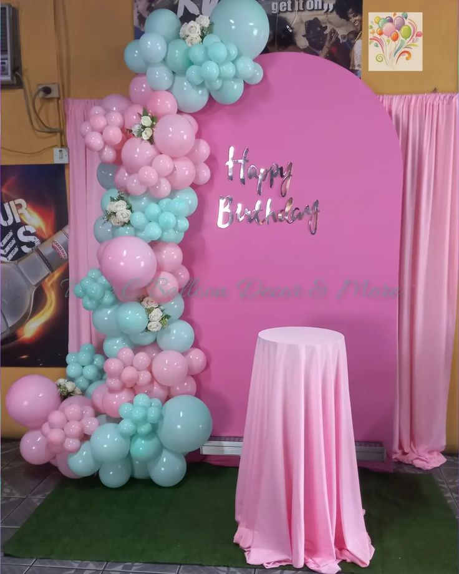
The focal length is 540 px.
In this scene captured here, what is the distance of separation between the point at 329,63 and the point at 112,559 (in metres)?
2.66

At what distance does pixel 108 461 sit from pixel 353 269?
1.65 meters

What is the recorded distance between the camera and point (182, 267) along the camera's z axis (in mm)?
2988

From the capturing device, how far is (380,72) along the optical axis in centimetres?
315

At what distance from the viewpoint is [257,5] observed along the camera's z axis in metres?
2.70

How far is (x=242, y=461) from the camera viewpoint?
2404mm

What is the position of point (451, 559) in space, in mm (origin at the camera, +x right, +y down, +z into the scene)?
(945, 1160, 2316)

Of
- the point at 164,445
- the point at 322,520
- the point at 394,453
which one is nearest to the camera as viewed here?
the point at 322,520

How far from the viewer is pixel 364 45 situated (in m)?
3.14

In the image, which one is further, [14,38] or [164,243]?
[14,38]

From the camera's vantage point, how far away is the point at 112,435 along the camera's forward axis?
2705mm

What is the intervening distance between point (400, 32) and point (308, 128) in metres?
0.83

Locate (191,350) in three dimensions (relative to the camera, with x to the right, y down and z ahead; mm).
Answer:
(-215, 359, 3051)

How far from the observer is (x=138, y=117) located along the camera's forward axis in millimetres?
2773

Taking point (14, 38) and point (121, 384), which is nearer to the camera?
point (121, 384)

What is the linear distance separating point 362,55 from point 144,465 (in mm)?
2611

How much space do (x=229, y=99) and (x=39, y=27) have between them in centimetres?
142

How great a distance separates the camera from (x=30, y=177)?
347 cm

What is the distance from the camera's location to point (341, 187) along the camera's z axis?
2982 mm

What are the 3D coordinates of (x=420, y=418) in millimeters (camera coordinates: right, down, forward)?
(1155, 793, 3285)

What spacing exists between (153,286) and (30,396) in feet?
2.89

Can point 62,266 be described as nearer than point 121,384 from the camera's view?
No

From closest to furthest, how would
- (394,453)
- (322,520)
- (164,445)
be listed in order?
(322,520) < (164,445) < (394,453)
